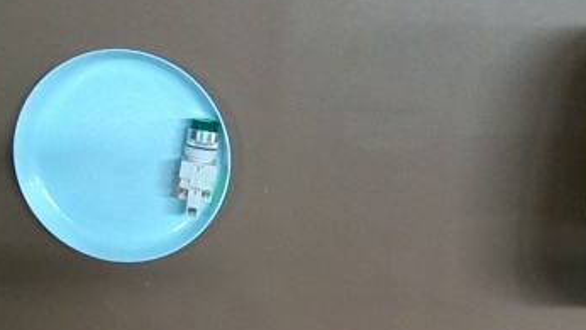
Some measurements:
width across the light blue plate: 18.5 centimetres.
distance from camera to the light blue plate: 56.7 centimetres.
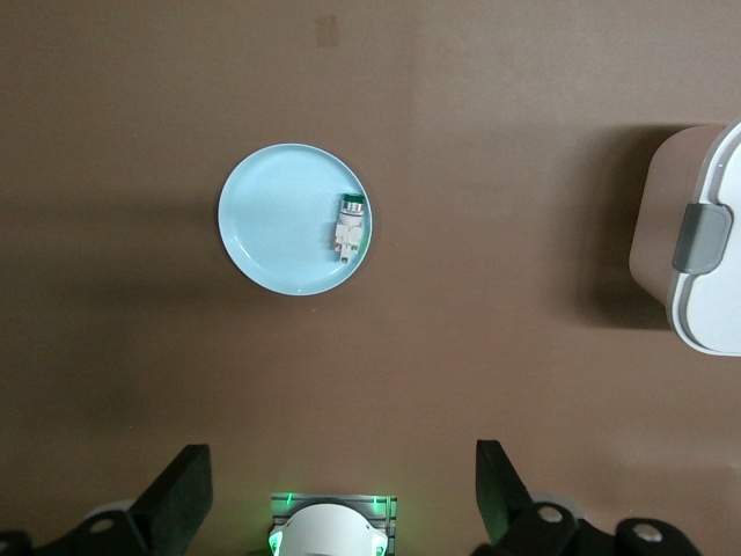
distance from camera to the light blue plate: 54.5 centimetres.
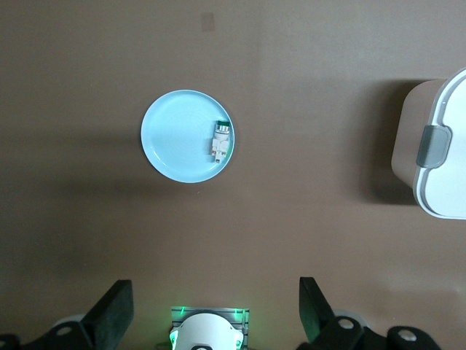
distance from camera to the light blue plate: 56.2 centimetres.
